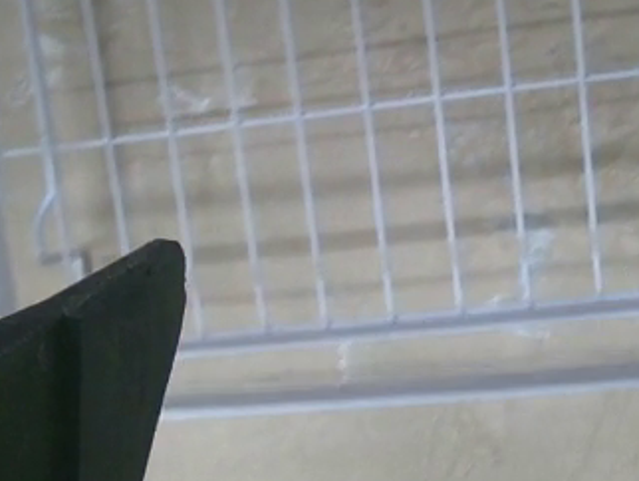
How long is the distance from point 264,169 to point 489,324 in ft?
0.397

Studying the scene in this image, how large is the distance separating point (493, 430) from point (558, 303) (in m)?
0.068

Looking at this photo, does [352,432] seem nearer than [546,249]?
No

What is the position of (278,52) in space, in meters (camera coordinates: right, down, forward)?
(-0.017, -0.082, 0.339)

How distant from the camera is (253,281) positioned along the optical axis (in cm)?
36.8

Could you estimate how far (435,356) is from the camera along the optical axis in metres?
0.355

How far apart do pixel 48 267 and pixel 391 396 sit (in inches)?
6.89

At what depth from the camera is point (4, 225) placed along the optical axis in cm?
39.3

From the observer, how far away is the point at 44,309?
114 millimetres

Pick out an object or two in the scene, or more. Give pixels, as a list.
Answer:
- white wire dish rack (566, 142)

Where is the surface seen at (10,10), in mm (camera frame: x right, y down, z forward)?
(-140, -105, 366)

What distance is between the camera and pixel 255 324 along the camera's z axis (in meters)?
0.374

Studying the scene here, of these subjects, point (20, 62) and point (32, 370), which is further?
point (20, 62)

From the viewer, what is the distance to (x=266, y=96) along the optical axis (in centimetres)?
34.5

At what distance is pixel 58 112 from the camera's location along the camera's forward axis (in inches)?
14.66

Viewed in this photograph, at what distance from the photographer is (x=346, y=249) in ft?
1.159

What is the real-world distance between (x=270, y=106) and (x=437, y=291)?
0.110 metres
